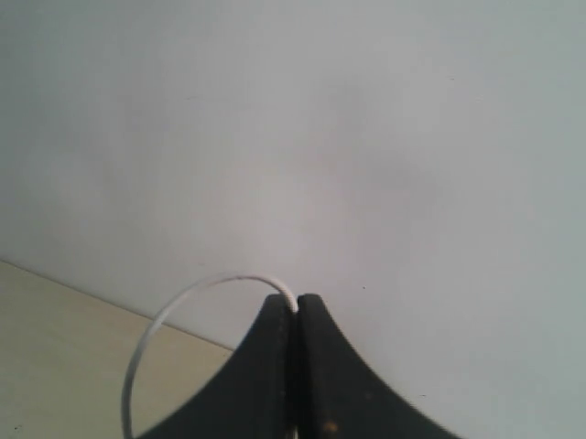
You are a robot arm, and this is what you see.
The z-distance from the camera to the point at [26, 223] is 77.3 cm.
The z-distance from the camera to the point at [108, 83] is 60.6 cm.
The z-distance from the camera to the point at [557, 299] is 44.8 cm.
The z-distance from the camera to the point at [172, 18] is 53.6 cm.
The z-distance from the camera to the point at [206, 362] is 64.0 cm.
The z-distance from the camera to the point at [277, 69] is 49.9 cm.
